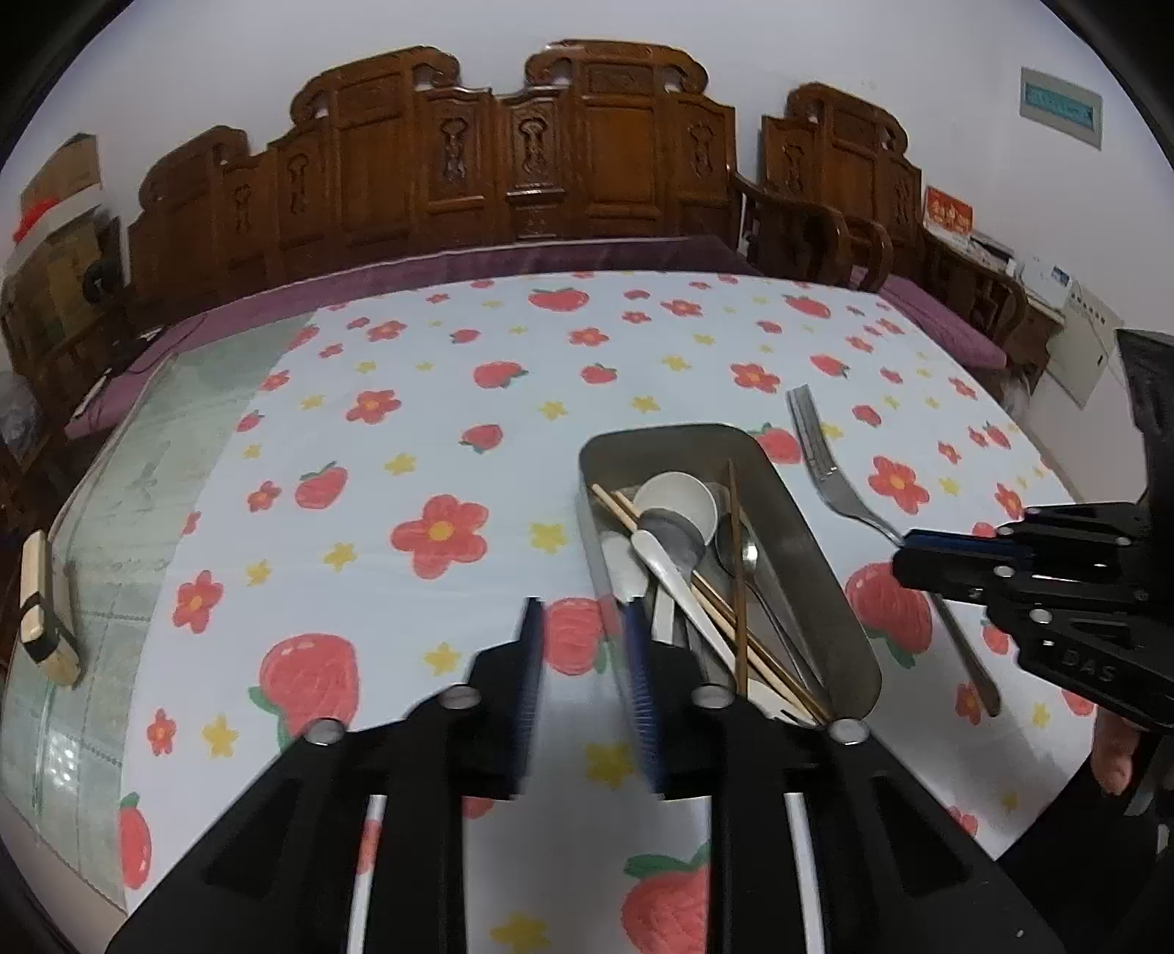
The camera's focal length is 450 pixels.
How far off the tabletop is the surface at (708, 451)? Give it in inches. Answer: 1.3 inches
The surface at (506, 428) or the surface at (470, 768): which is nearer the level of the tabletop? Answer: the surface at (506, 428)
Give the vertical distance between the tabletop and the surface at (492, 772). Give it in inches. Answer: 6.1 inches
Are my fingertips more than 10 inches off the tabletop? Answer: no
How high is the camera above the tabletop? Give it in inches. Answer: 9.4 inches
